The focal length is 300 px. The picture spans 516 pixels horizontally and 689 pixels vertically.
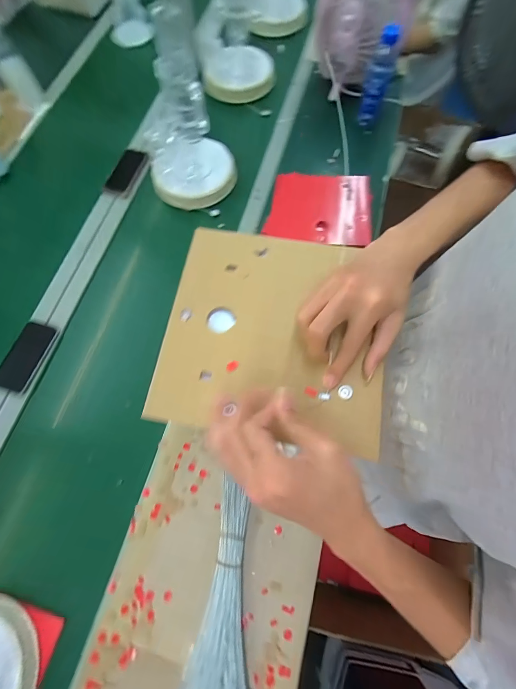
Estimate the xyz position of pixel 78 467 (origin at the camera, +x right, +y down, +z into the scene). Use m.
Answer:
(-0.464, 0.318, 0.789)

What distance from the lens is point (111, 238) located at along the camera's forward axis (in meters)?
0.807

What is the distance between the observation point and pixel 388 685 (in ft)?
2.076

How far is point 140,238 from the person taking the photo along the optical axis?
2.782 ft

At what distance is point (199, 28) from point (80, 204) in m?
0.701

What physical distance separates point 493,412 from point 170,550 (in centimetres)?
55.8

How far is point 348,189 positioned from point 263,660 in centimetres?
94.8

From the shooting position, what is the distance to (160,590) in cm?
51.6

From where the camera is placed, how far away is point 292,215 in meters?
0.815

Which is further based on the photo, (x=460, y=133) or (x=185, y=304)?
(x=460, y=133)

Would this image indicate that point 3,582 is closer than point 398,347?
No

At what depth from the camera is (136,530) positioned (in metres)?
0.542

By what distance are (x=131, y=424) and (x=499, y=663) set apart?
0.901 meters

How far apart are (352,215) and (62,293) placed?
2.376 feet

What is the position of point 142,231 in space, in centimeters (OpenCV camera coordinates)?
(-32.1, -31.4, 84.5)

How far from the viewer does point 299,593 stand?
0.524 meters

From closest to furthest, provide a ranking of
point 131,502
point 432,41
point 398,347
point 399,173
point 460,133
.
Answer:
1. point 398,347
2. point 131,502
3. point 432,41
4. point 460,133
5. point 399,173

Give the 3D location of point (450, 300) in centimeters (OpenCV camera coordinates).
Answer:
(15.2, -3.5, 24.0)

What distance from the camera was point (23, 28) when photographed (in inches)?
47.02

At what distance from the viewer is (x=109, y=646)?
1.606 feet

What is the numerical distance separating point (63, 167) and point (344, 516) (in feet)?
4.475

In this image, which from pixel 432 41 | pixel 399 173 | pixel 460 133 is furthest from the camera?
pixel 399 173
